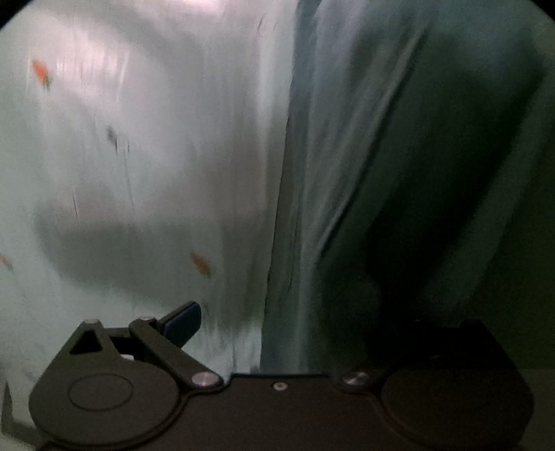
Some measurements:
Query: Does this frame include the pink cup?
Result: Nope.
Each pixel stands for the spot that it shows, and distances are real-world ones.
Query: Can you estimate how far pixel column 74, row 289 is from pixel column 76, row 146?
Result: 12.8 in.
Query: Quick one: depth of pixel column 115, row 109?
Result: 9.2 in.
